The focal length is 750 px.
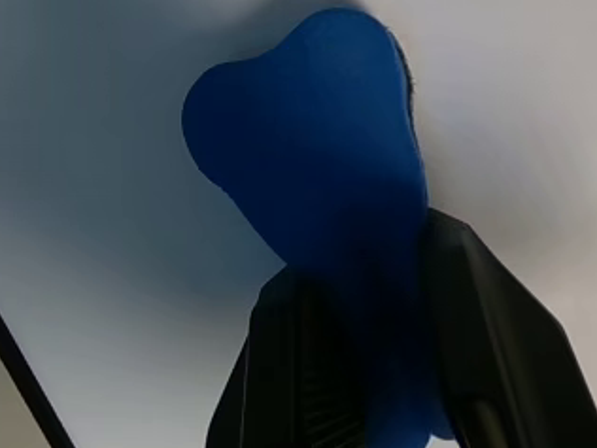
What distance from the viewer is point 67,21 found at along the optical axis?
137 mm

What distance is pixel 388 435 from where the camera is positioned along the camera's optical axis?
0.440ft

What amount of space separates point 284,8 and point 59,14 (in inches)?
1.63

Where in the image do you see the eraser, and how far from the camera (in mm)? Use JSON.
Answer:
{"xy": [307, 154], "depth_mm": 122}

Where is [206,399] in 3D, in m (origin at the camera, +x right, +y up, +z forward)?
(-0.021, -0.040, 0.173)

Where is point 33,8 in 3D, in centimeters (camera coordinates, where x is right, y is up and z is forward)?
(-4.8, 3.9, 13.7)

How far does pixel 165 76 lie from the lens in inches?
5.48

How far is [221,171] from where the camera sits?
12.4cm

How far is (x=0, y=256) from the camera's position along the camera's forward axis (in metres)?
0.163

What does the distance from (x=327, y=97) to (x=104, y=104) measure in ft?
0.157

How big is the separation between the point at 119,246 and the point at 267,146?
0.168 ft

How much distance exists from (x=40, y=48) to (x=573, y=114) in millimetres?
99

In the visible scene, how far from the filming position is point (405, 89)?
123mm

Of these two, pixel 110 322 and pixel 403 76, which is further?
pixel 110 322

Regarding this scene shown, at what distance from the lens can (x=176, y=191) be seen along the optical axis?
0.492 ft

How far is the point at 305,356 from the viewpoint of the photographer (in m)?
0.107
